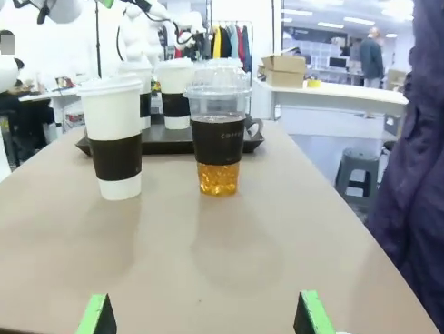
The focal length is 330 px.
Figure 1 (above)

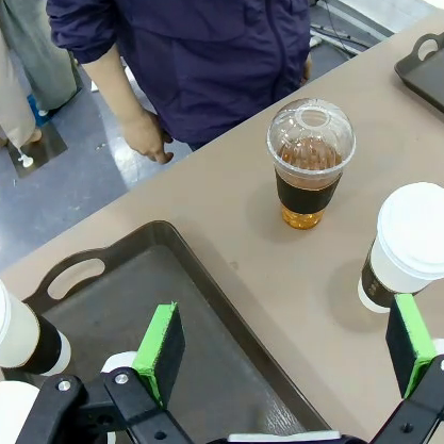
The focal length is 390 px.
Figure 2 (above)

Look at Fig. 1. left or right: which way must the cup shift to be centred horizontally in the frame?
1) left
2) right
2) right
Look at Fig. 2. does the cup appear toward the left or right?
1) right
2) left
1) right
